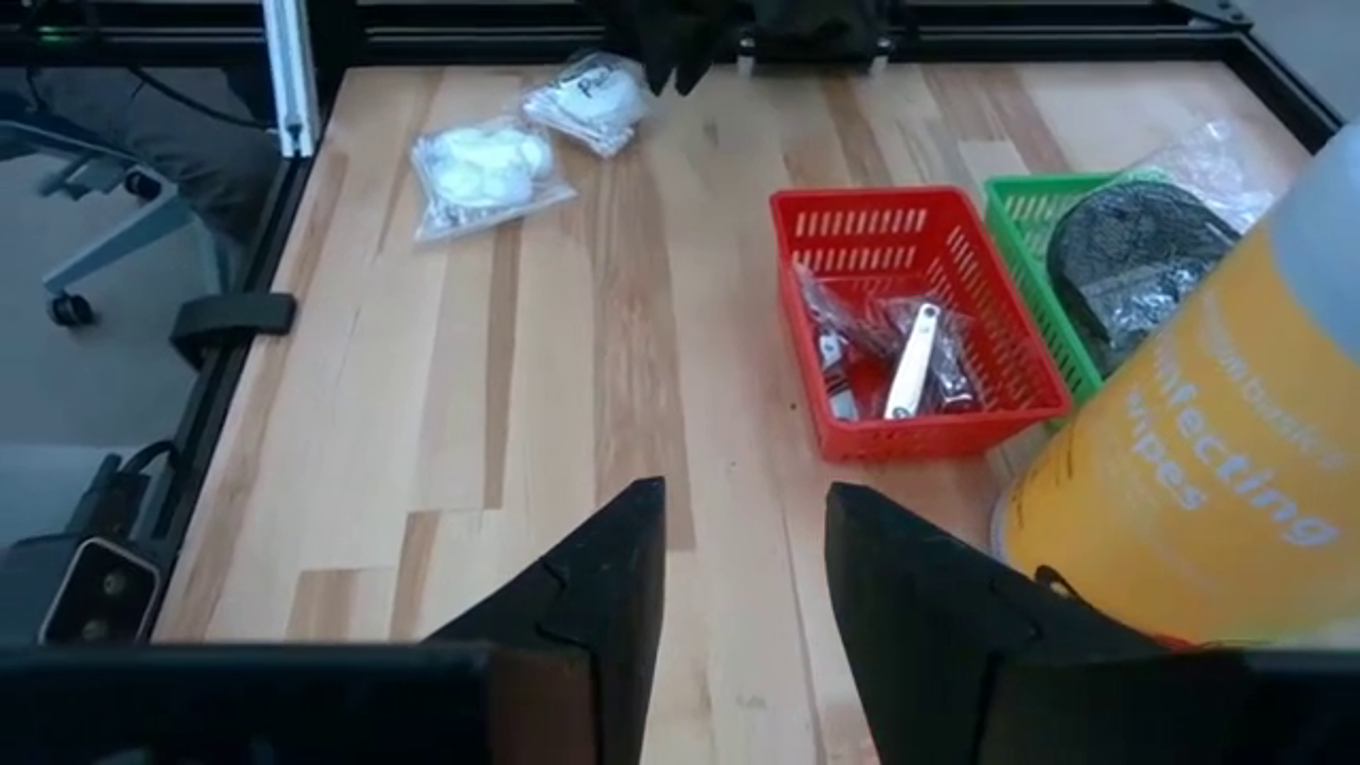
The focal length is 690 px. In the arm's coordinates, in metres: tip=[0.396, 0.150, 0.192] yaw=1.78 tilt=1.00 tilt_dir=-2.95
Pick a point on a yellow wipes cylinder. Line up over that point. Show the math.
Yellow wipes cylinder: pixel (1178, 511)
Going straight down, the gripper lands at: (694, 738)
Offset right in the image ≈ 0.144 m
Offset up in the image ≈ 0.045 m
Image right, in the arm's axes = (cos(yaw), sin(yaw)) = (cos(1.78), sin(1.78)) = (-0.208, 0.978)
Image up, in the arm's axes = (-sin(yaw), cos(yaw)) = (-0.978, -0.208)
Move = offset right × image right + offset up × image up = 0.144 × (-0.208, 0.978) + 0.045 × (-0.978, -0.208) = (-0.074, 0.131) m
Goal = tip + move = (0.396, 0.150) + (-0.074, 0.131) = (0.322, 0.281) m
Distance to move = √((-0.074)² + 0.131²) = 0.150 m
Lined up already (within 0.02 m)? 0.150 ≥ 0.02, so no
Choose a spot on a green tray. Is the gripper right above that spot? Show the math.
Green tray: pixel (1031, 200)
Going straight down, the gripper lands at: (694, 738)
Offset right in the image ≈ 0.196 m
Offset up in the image ≈ 0.273 m
Image right, in the arm's axes = (cos(yaw), sin(yaw)) = (cos(1.78), sin(1.78)) = (-0.208, 0.978)
Image up, in the arm's axes = (-sin(yaw), cos(yaw)) = (-0.978, -0.208)
Move = offset right × image right + offset up × image up = 0.196 × (-0.208, 0.978) + 0.273 × (-0.978, -0.208) = (-0.308, 0.135) m
Goal = tip + move = (0.396, 0.150) + (-0.308, 0.135) = (0.088, 0.285) m
Distance to move = √((-0.308)² + 0.135²) = 0.336 m
Lined up (within 0.02 m)? 0.336 ≥ 0.02, so no
